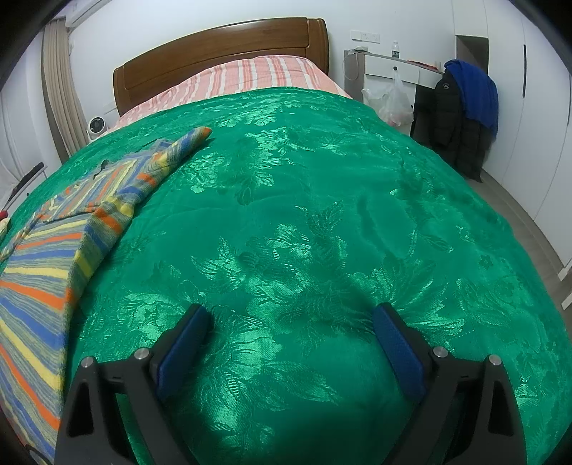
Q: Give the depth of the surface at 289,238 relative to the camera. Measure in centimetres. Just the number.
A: 12.9
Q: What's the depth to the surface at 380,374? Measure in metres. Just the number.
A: 0.075
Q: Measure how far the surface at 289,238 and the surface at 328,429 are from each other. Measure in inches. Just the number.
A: 4.0
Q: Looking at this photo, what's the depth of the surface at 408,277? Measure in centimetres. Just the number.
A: 10.4
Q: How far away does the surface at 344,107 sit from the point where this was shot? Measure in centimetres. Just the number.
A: 43.0
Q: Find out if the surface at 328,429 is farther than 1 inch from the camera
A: yep
